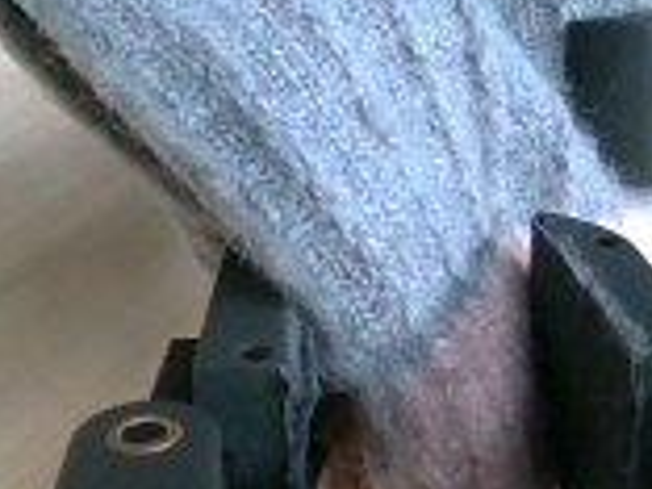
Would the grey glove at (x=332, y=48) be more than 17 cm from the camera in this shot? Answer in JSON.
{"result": false}

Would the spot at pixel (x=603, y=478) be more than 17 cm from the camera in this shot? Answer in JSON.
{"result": false}

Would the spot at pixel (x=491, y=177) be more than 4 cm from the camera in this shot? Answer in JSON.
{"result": true}

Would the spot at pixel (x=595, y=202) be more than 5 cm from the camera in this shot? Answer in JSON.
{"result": true}

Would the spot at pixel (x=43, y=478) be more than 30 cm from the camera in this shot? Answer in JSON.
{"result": false}

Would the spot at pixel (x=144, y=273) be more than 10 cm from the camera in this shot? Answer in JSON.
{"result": true}

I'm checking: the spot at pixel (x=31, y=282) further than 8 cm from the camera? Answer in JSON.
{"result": true}

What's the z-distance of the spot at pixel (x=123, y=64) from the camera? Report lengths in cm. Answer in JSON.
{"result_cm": 8}

